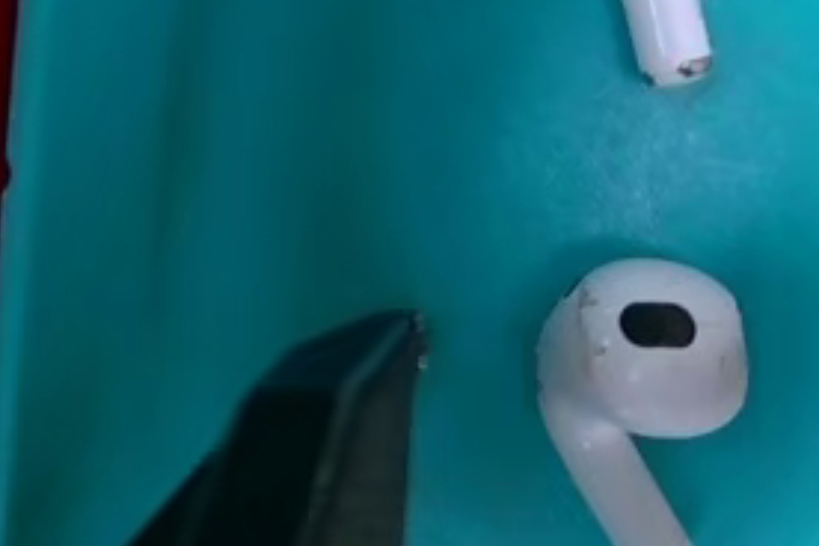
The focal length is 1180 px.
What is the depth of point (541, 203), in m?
0.112
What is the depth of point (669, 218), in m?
0.113
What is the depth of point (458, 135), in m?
0.110
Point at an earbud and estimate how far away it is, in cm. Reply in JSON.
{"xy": [636, 369], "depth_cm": 10.1}
